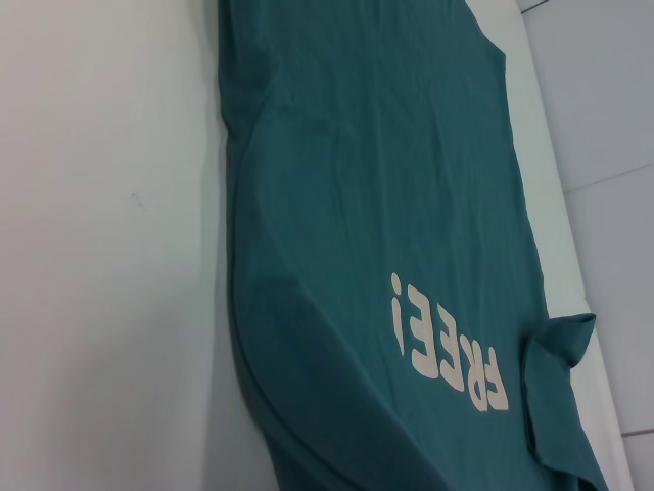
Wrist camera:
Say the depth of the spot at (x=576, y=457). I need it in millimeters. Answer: approximately 514 mm
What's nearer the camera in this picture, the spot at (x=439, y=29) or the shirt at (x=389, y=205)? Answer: the shirt at (x=389, y=205)
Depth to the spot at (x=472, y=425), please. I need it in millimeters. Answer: approximately 396 mm
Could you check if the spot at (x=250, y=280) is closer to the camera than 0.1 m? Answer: nope
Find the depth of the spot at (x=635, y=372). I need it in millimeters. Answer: approximately 859 mm
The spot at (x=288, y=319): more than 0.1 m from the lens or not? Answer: yep
